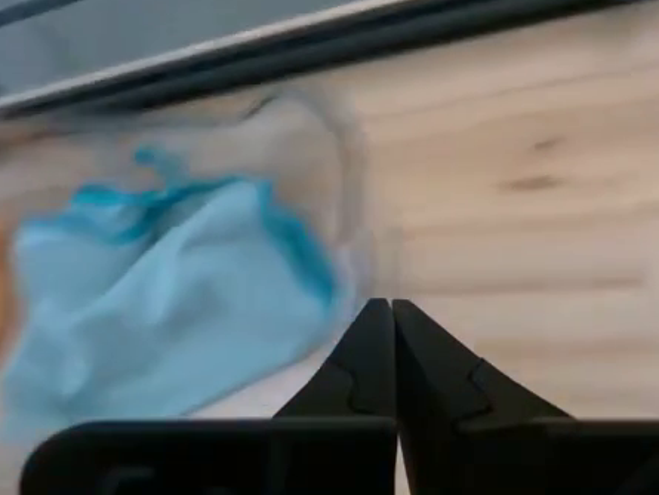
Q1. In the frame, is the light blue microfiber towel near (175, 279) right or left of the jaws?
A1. left

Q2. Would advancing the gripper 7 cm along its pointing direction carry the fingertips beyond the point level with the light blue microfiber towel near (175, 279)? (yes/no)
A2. no

